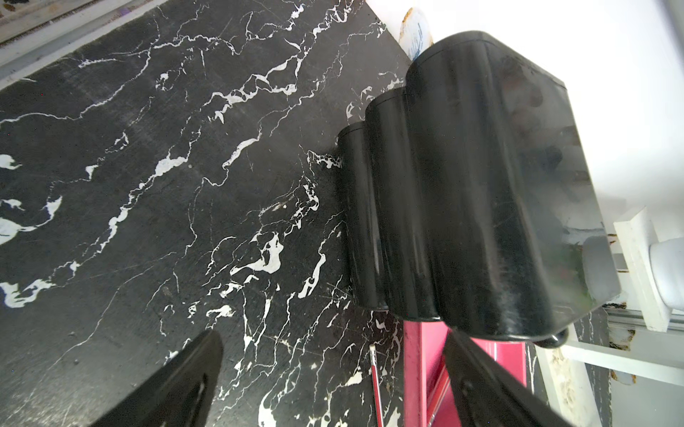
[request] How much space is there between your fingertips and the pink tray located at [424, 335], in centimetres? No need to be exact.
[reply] About 13 cm
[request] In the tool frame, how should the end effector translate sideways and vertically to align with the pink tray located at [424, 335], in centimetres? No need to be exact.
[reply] Right 7 cm, down 9 cm
